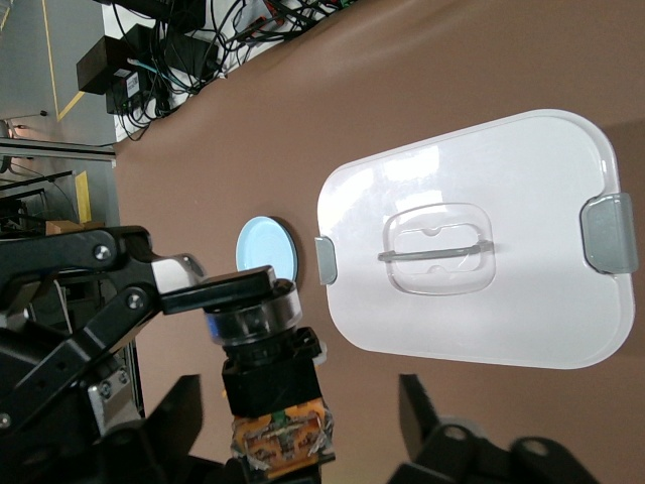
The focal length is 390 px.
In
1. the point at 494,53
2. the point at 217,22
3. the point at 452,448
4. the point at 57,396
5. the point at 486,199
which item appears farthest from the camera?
the point at 217,22

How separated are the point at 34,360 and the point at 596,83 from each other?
0.576 metres

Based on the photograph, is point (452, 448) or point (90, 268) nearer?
point (452, 448)

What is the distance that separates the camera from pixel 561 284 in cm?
34.1

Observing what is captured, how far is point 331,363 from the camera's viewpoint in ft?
2.417

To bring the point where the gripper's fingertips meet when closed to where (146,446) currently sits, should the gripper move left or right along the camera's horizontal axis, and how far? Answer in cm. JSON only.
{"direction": "left", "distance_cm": 3.9}

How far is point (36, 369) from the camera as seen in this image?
203mm

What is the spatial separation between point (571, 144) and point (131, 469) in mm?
372

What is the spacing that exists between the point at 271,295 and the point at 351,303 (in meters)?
0.279

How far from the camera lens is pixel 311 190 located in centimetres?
73.9

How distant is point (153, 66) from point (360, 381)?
952mm

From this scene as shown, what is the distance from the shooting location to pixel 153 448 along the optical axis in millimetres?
113

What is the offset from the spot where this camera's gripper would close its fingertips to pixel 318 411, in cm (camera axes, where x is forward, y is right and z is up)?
(6.0, 0.7, -3.7)

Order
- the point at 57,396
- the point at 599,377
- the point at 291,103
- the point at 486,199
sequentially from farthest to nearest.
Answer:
the point at 291,103 → the point at 599,377 → the point at 486,199 → the point at 57,396

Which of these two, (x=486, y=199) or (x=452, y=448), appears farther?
(x=486, y=199)

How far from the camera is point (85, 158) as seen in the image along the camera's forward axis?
125.9cm

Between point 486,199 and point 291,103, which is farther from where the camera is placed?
point 291,103

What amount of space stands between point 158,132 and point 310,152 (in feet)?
1.966

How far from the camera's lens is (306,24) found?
71.1 centimetres

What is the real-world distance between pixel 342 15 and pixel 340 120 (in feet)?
0.576

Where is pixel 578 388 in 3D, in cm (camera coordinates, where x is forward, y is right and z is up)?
(47.3, 31.2, -17.8)

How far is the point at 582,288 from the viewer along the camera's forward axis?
0.332 metres

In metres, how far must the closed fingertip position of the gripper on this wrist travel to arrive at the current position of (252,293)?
0.068

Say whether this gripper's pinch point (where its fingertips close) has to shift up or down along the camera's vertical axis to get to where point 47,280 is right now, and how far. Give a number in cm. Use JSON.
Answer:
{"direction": "up", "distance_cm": 3.7}

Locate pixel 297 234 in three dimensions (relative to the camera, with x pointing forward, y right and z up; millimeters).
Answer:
(773, -53, 18)

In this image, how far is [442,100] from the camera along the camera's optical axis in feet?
1.832

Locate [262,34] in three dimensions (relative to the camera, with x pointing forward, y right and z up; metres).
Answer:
(0.773, -0.124, 0.417)
